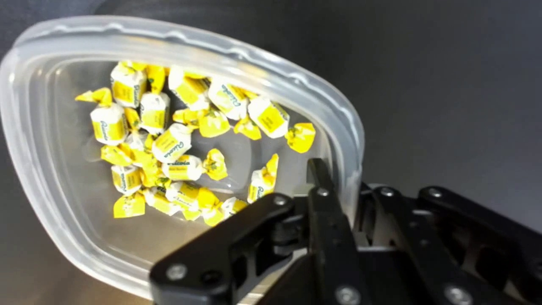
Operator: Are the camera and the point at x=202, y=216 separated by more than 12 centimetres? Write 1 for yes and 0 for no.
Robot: 1
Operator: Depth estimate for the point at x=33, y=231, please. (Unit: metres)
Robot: The camera sees the point at x=33, y=231 at a depth of 0.261 metres.
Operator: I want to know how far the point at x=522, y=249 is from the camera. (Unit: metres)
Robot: The point at x=522, y=249 sits 0.094 metres from the camera.
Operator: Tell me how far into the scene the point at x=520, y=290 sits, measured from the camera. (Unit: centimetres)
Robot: The estimated depth of the point at x=520, y=290 from the camera is 9.0 centimetres.
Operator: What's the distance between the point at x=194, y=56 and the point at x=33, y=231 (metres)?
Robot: In the real scene, the point at x=194, y=56 and the point at x=33, y=231 are separated by 0.242 metres, point to point.
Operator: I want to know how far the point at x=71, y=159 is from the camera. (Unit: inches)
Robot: The point at x=71, y=159 appears at a camera distance of 7.6 inches.
